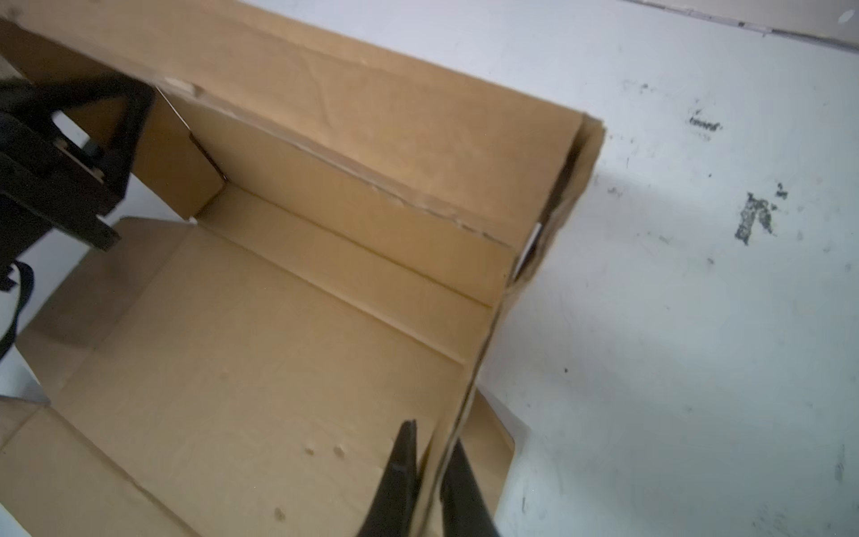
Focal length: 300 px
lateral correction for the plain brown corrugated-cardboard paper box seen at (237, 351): left
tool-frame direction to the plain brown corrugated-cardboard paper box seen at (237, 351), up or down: down
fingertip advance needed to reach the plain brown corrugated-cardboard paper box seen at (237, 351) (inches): 4.2
